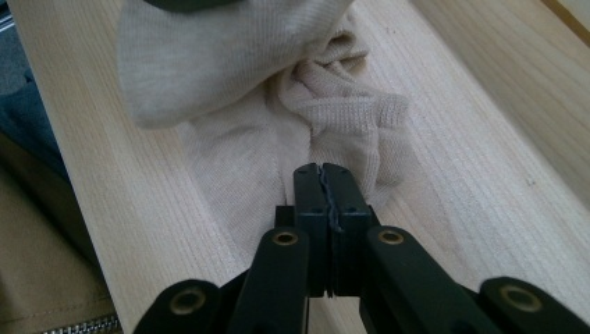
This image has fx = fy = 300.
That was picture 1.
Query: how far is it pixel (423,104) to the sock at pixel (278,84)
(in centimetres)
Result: 6.0cm
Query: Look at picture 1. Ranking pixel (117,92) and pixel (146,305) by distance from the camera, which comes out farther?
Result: pixel (117,92)
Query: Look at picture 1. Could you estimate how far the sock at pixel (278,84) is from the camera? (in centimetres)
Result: 10.9cm
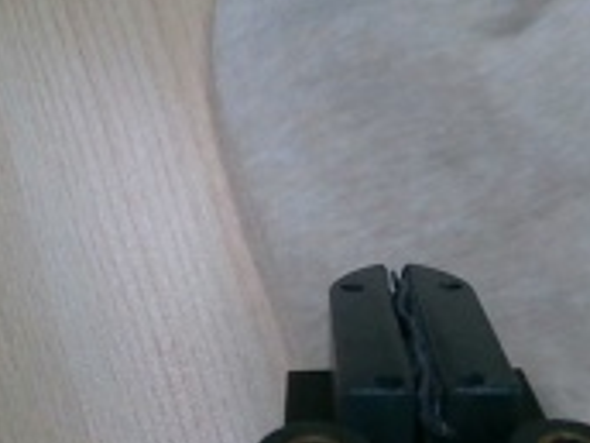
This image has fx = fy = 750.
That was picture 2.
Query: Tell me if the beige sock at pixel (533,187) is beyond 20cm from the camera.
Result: no
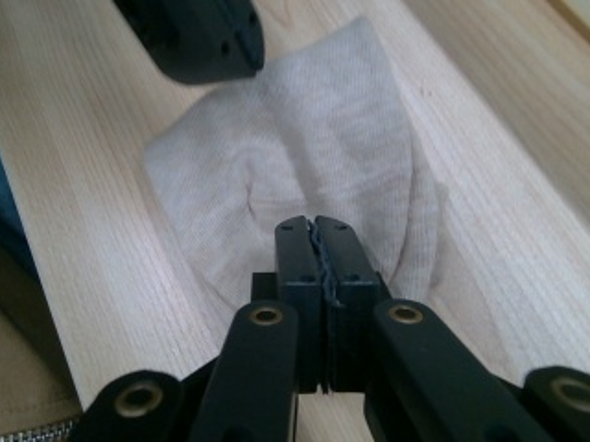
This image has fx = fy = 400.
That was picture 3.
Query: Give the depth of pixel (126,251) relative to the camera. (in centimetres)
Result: 13.8cm
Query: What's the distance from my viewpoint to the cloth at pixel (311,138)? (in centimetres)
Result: 12.5cm
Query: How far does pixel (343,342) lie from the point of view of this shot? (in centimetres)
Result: 6.5cm
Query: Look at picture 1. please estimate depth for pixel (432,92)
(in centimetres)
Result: 12.3cm
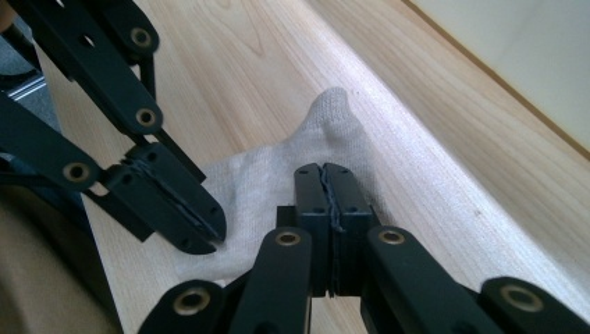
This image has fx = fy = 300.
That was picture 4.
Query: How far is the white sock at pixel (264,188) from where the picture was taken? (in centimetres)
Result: 10.7cm
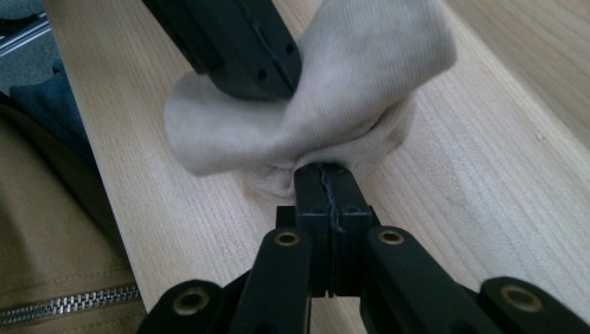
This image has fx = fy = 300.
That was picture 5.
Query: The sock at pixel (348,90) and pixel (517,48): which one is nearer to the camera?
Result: the sock at pixel (348,90)
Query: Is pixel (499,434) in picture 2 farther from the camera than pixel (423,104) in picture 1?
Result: no
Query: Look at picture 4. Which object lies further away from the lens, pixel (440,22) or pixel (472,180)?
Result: pixel (440,22)
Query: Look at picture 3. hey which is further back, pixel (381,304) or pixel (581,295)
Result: pixel (581,295)
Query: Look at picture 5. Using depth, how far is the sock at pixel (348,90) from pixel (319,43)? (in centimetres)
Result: 1.6cm
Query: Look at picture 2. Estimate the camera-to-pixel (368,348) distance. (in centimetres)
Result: 7.2cm
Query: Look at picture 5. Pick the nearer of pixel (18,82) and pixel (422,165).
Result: pixel (422,165)
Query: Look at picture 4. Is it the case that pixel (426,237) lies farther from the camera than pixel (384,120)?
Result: no
